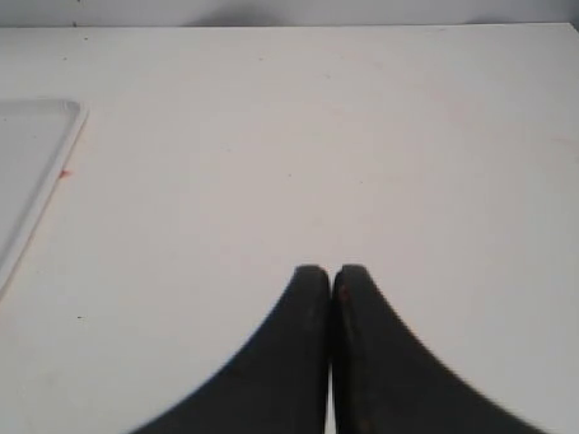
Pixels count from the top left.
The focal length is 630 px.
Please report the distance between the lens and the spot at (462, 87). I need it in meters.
0.610 meters
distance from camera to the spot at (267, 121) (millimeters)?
566 millimeters
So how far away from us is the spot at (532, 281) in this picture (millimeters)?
395 millimeters
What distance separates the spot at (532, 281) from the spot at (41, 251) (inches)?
12.7 inches
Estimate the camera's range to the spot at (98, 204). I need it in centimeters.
47.6 centimeters
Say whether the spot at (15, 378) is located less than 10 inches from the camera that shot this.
No
